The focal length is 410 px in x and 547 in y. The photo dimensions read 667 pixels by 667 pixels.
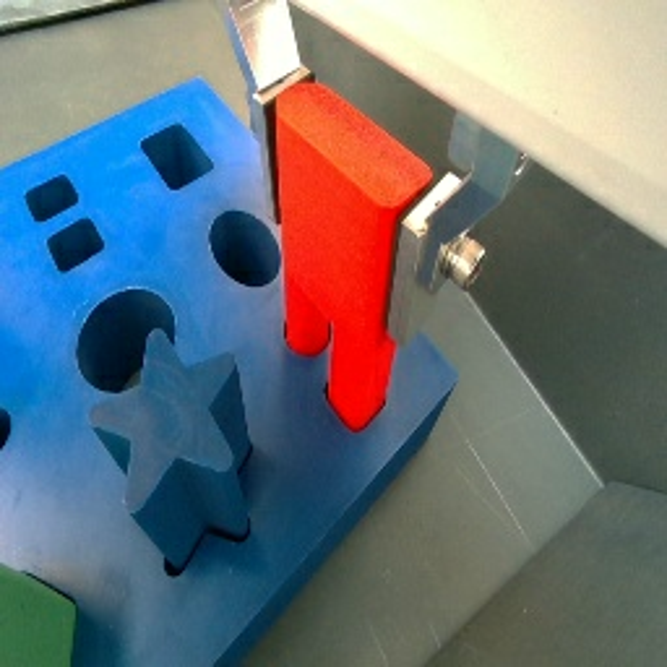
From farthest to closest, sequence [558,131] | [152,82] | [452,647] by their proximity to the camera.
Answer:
[152,82], [452,647], [558,131]

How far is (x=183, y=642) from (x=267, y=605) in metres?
0.028

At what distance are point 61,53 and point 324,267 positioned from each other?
0.375 metres

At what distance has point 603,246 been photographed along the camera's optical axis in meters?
0.204

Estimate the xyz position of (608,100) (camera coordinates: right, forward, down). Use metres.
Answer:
(0.042, 0.060, -0.026)

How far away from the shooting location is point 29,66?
35.2cm

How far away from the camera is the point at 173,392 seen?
12.4 cm

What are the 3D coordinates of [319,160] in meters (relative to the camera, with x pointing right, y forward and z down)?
(-0.002, 0.114, -0.036)

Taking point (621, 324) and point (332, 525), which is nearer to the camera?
point (332, 525)

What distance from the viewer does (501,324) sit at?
0.842 feet

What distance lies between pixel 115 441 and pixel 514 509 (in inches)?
7.53

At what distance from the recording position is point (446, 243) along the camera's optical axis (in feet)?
0.349

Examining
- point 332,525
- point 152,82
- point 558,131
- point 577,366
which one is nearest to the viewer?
point 558,131

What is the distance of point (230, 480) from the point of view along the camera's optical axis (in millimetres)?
119

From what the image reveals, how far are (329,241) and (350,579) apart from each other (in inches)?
5.08

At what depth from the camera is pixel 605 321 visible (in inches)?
8.20

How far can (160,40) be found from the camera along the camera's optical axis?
38.4cm

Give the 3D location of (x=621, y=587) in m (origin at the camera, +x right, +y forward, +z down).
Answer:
(0.124, 0.169, 0.080)

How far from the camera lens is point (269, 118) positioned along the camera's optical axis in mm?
130

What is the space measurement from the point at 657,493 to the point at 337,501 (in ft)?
0.540

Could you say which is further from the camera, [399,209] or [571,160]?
[399,209]

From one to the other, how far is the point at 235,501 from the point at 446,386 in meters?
0.106
